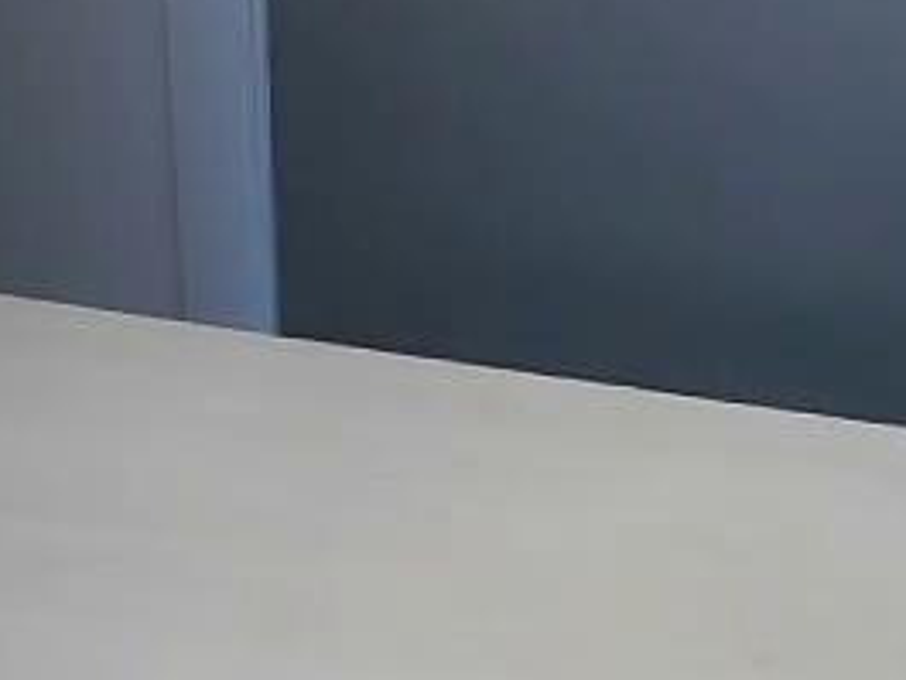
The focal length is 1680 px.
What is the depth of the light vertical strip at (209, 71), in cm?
86.5
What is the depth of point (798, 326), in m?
0.960
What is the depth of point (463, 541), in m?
0.594
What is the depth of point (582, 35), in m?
0.902
